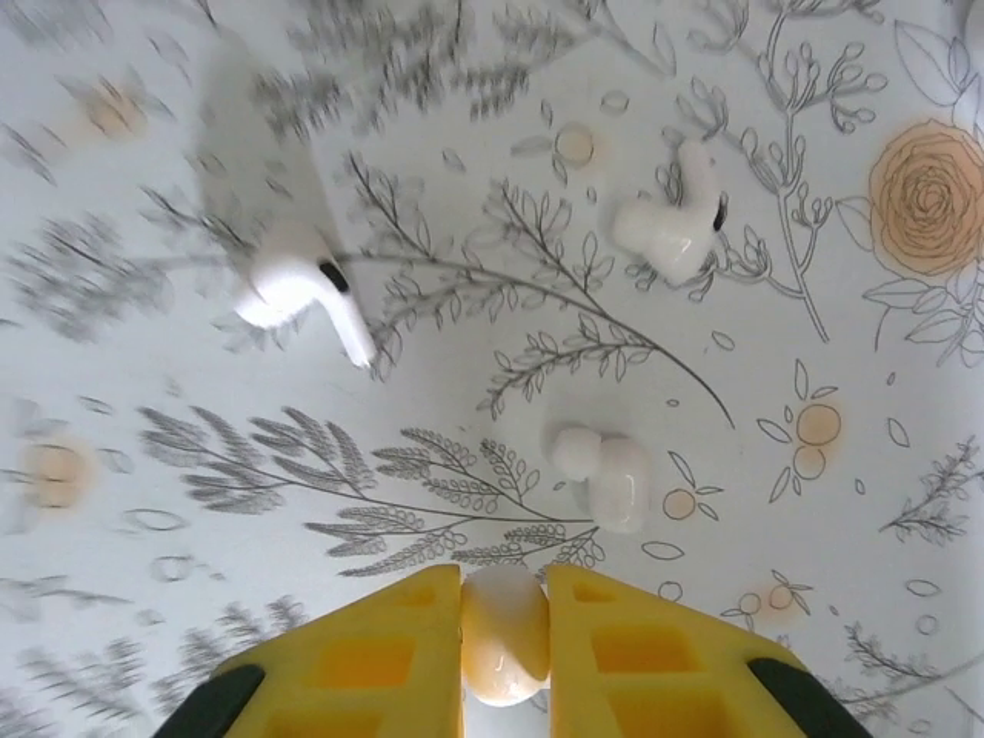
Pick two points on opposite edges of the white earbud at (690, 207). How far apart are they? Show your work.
True size: about 2.2 cm
Edges: (644, 255), (716, 182)
Size in pixels = sqrt((716 - 644)^2 + (255 - 182)^2) = 103 px
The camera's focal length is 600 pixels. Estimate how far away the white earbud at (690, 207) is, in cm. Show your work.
Depth = focal length * true size / size in pixels = 600 * 2.2 / 103 = 12.8 cm
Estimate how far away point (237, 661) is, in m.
0.065
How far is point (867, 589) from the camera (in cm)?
16.2
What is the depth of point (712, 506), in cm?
15.1
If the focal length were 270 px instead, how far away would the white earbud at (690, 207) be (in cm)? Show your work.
Depth = focal length * true size / size in pixels = 270 * 2.2 / 103 = 5.8 cm
